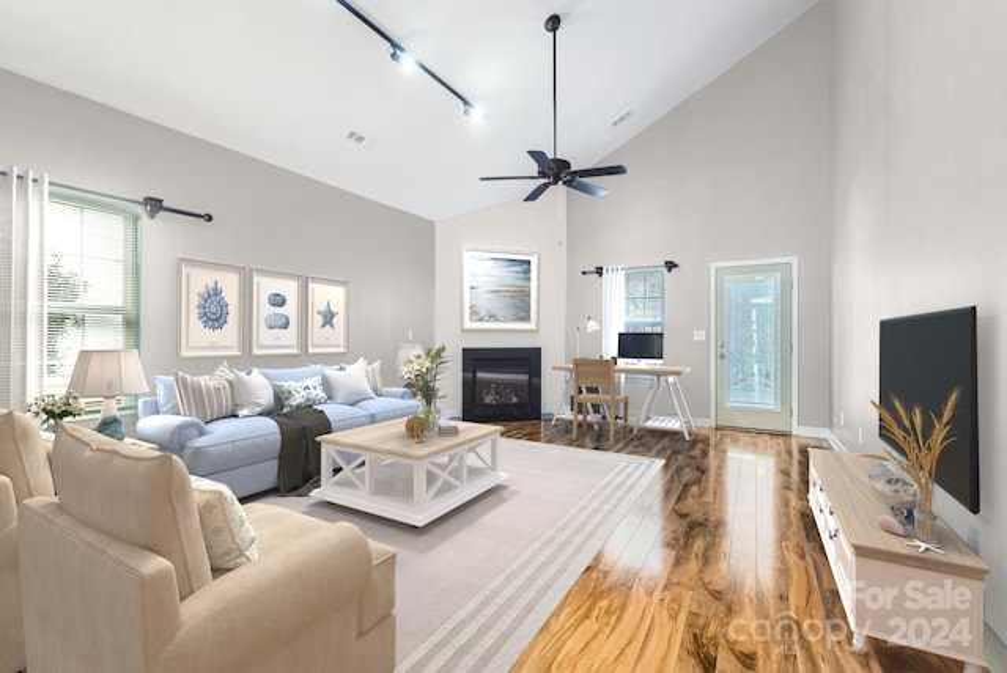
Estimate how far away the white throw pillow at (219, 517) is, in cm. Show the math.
Edge pixels: (203, 477), (226, 571)
Actual size ≈ 26.8 cm
Size in the image = √((226 - 203)² + (571 - 477)²) = 97 px
Focal length ≈ 440 px
Distance = focal length · actual size / size in the image = 440 · 26.8 / 97 = 121.6 cm
